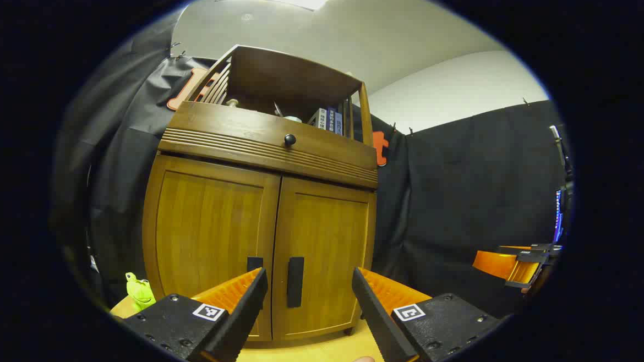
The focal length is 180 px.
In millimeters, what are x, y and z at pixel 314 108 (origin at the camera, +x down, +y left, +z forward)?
(-434, 37, 858)

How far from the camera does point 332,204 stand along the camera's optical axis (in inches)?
15.25

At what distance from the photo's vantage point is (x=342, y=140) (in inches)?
17.31

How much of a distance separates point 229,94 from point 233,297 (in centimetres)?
98.3

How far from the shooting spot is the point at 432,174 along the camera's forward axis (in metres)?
1.00

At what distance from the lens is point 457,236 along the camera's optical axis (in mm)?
729

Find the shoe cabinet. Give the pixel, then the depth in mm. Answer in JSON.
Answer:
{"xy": [259, 231], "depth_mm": 292}

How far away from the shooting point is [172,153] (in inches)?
9.48

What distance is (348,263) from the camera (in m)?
0.37

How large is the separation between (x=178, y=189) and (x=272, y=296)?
295mm

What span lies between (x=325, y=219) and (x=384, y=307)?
11.67 inches

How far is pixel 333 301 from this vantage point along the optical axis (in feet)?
1.08

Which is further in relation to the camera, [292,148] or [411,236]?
[411,236]

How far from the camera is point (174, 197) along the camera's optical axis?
22.7cm

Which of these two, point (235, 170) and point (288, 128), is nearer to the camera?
point (235, 170)

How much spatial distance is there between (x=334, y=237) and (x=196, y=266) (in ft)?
0.96

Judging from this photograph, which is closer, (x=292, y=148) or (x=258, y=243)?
(x=258, y=243)

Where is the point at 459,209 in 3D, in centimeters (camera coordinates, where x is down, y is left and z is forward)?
(16.7, -79.3, 76.9)
